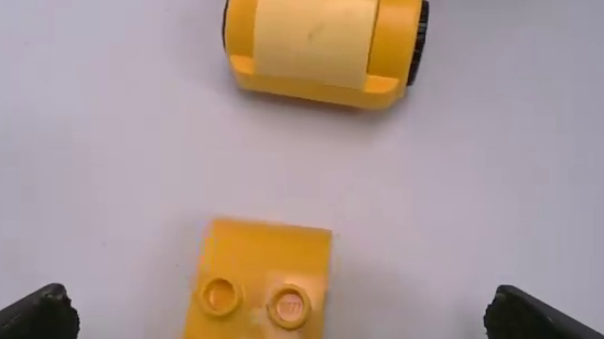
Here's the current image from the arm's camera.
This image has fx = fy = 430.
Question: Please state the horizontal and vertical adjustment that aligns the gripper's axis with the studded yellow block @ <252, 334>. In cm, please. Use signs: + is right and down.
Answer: (-0.6, +0.6)

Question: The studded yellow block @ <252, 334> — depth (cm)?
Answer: 9.6

